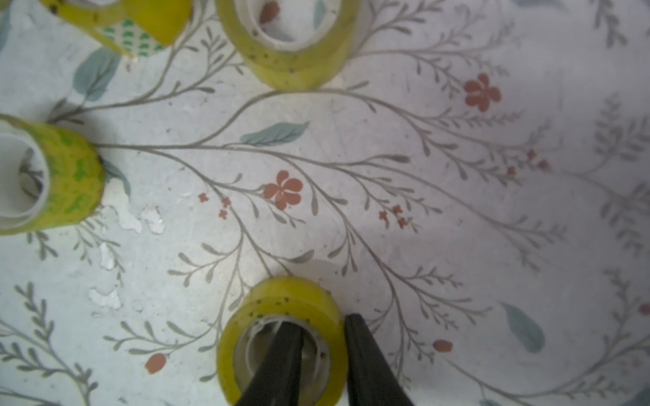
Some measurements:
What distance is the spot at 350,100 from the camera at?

Roughly 3.7 in

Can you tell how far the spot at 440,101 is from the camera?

Roughly 3.6 in

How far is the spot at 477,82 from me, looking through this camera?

Roughly 3.6 in

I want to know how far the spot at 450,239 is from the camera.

Roughly 3.8 in

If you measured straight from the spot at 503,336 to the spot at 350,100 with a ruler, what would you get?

Roughly 4.5 in

